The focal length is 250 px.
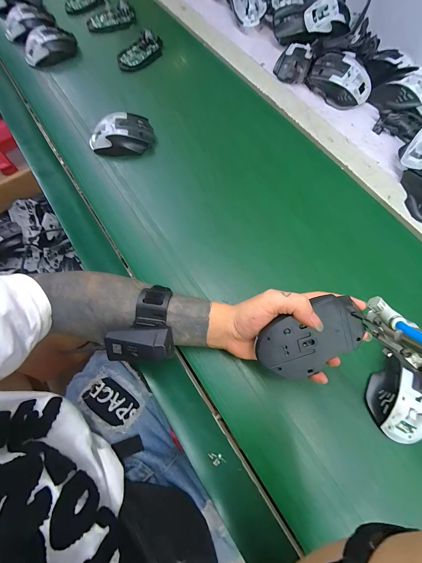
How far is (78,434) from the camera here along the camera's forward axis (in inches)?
12.60

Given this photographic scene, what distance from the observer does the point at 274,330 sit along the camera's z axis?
0.823 ft

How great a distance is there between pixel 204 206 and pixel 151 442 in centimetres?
60.2

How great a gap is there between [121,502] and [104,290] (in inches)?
11.24

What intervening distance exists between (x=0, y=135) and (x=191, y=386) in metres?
1.55

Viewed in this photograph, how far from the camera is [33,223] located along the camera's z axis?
64.6 cm

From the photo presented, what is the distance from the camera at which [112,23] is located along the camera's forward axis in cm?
61.1

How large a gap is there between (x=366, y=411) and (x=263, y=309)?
0.681ft

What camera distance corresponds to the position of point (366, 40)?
519 mm

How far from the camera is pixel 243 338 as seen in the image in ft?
0.89

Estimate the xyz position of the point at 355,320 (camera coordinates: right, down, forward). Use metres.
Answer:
(0.150, 0.040, 0.254)

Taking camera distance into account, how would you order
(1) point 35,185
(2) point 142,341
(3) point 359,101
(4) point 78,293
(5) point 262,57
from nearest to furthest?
(2) point 142,341 < (4) point 78,293 < (3) point 359,101 < (5) point 262,57 < (1) point 35,185

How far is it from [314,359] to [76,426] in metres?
0.31

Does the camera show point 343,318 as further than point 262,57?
No

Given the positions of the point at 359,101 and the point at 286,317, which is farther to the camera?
the point at 359,101

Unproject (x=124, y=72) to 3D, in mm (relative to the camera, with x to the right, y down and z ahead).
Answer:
(-195, -471, 555)

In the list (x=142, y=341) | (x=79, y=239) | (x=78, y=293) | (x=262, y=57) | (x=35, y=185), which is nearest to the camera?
(x=142, y=341)

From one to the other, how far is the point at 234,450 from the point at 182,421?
0.229 ft

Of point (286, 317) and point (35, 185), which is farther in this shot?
point (35, 185)

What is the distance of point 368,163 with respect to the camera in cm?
43.5

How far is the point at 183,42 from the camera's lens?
57.1 centimetres

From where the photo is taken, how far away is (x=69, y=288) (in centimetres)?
28.2

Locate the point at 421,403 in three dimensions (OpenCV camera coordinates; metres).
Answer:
(0.239, 0.139, 0.280)
